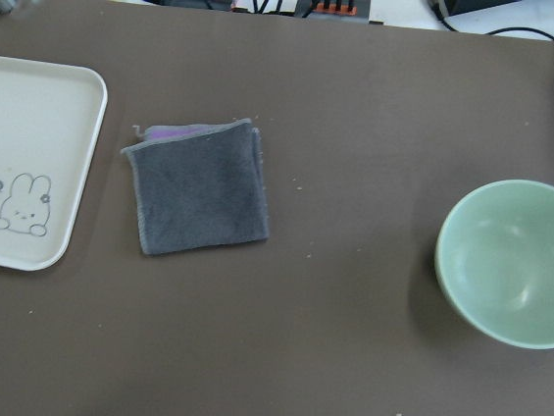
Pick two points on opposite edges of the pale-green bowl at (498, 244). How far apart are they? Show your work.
Real size ≈ 12.5 cm
Edge pixels: (498, 181), (498, 338)
Size in pixels = 338 − 181 = 157 px
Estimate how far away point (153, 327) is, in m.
0.424
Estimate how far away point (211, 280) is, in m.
0.429
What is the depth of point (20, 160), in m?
0.475
